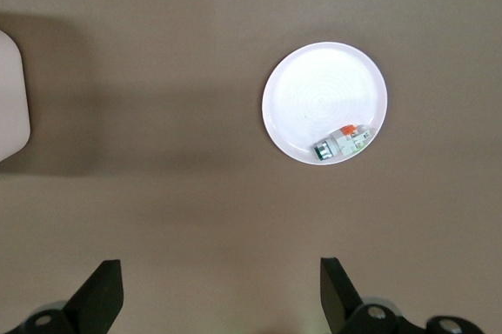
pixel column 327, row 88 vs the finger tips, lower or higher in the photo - higher
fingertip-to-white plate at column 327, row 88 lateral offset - right by 140 millimeters
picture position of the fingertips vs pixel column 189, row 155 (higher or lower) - lower
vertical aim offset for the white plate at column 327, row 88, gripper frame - up by 100 millimeters
